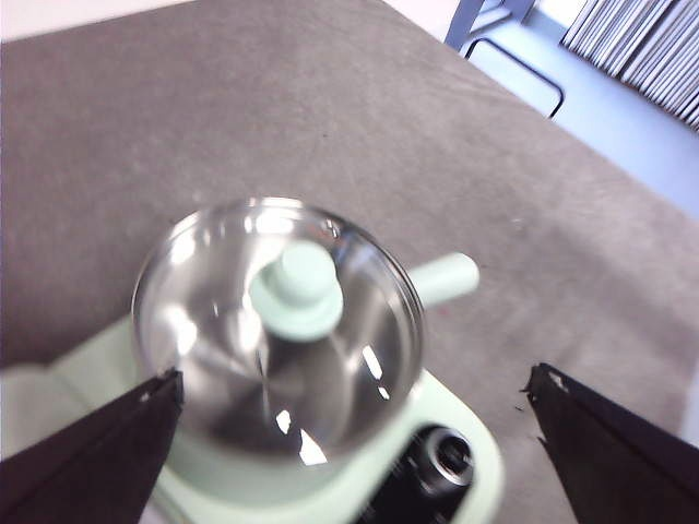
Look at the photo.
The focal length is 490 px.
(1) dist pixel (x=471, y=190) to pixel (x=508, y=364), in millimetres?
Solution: 237 millimetres.
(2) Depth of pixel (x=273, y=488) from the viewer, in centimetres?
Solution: 27.1 centimetres.
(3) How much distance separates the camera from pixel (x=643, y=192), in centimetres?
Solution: 74.2 centimetres.
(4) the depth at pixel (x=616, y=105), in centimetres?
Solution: 281.0 centimetres.
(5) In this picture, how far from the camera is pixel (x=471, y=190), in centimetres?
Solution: 62.3 centimetres.
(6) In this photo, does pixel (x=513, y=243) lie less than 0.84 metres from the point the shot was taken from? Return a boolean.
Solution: True
